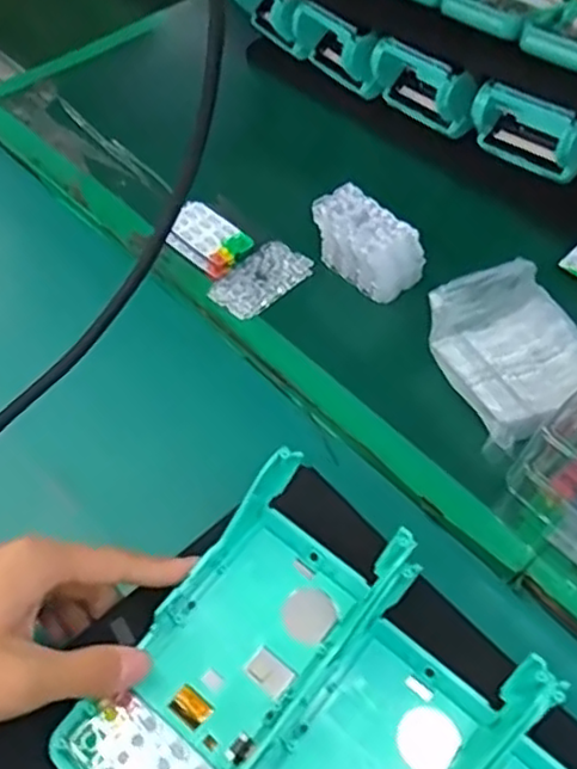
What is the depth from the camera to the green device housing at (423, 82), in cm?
58.0
